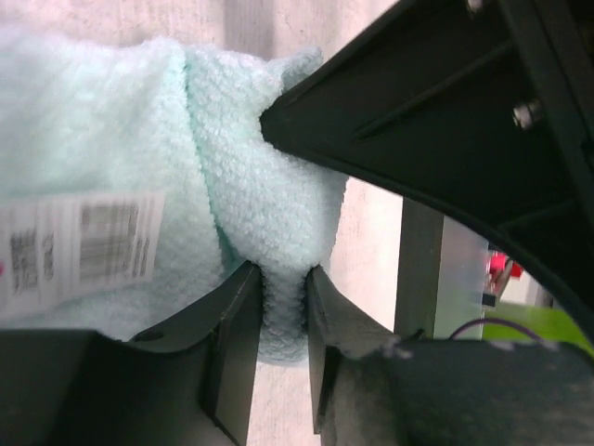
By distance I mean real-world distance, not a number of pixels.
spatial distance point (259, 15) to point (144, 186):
90 mm
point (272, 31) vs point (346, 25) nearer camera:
point (272, 31)
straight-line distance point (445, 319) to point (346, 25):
426 mm
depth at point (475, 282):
668 mm
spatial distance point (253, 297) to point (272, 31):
115 mm
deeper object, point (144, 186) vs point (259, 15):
point (259, 15)
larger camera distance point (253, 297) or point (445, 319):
point (445, 319)
